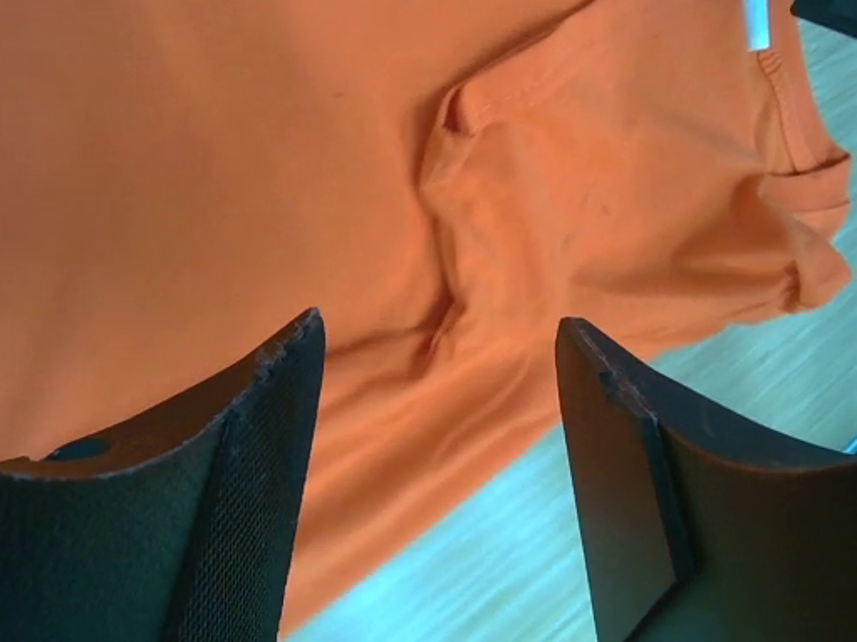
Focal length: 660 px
Pushing the orange cloth located at (198, 42) from its left side in the image, would it travel toward the edge or the middle of the photo?
The middle
If the gripper and the small white tag located at (757, 14) were listed in the camera's left-to-right order, would the small white tag located at (757, 14) come first?
No
